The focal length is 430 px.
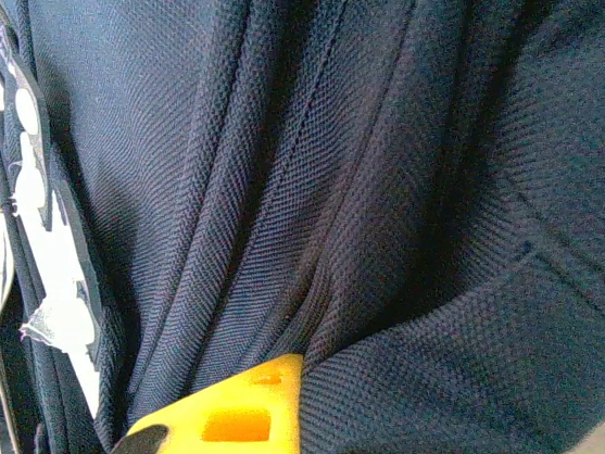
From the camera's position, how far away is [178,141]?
3.64 inches

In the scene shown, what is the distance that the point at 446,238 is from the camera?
0.232 ft

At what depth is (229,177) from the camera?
8.2 centimetres

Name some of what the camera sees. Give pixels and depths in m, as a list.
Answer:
- navy fabric (426, 388): 0.063 m

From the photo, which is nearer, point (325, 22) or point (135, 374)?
point (325, 22)

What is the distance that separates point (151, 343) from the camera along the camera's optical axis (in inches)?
4.29

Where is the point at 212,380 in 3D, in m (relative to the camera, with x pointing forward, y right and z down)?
(0.106, -0.022, 0.038)

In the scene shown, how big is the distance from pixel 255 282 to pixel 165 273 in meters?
0.022

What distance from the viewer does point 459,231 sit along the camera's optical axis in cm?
6.9

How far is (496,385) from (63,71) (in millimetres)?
133

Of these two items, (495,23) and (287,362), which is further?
(287,362)

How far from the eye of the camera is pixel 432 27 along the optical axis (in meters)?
0.061

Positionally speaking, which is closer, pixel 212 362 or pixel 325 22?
pixel 325 22

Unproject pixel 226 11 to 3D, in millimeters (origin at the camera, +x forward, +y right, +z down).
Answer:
(73, -13, -37)

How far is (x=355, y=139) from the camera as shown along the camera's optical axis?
0.072 m

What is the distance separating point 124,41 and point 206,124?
0.034 metres

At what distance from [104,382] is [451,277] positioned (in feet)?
0.336

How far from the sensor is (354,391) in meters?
0.063
